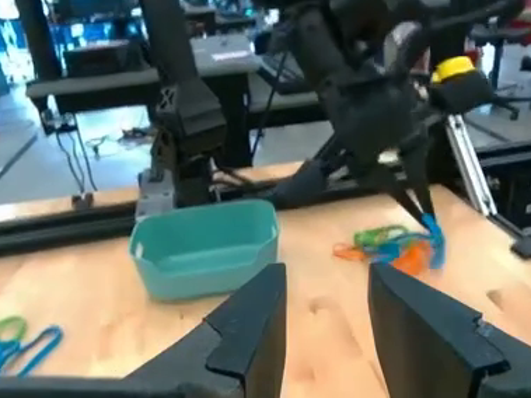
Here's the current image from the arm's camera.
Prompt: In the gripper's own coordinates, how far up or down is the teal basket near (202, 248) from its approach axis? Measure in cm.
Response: 16.8cm down

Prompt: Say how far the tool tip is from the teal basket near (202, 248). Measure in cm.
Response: 44.1cm

